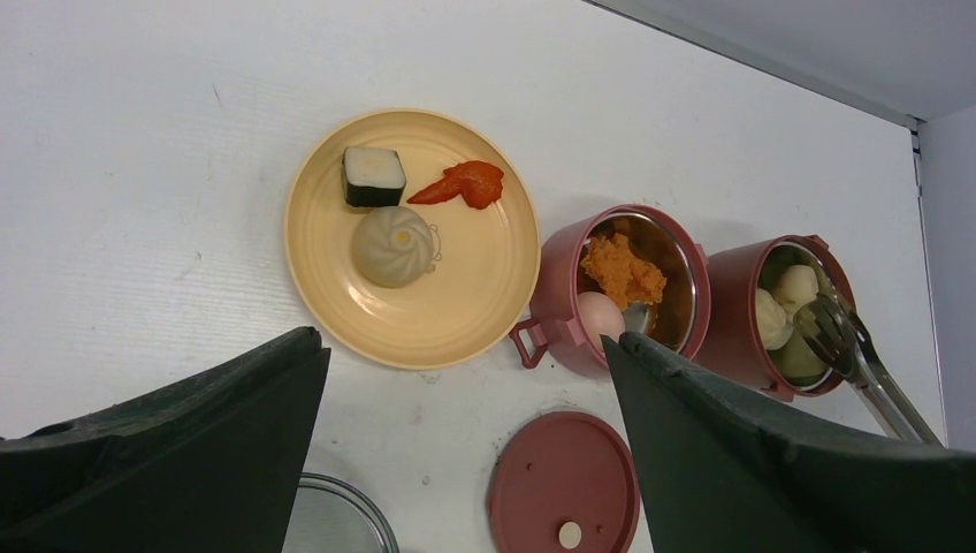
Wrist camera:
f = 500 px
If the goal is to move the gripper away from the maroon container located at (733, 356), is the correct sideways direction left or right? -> left
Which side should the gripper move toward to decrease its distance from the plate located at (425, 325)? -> left
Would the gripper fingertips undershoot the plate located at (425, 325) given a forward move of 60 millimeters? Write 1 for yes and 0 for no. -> 1
